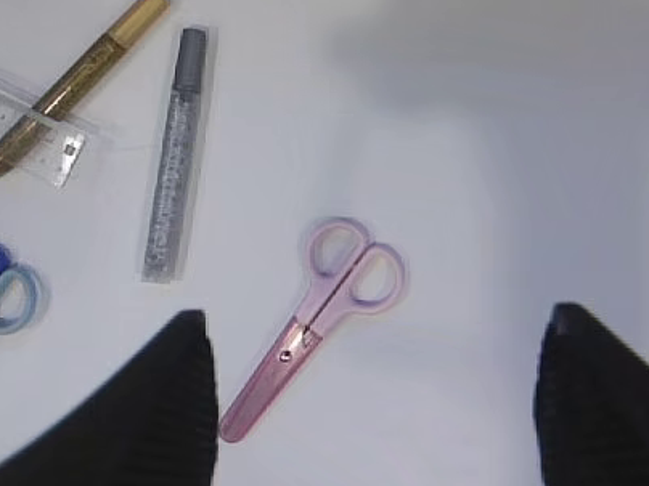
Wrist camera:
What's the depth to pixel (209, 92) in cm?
40.8
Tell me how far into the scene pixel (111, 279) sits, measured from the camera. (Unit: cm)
41.9
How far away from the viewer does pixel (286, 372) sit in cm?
39.7
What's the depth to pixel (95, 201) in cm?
42.0
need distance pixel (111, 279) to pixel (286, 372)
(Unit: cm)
10.3
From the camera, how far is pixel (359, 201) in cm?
39.5
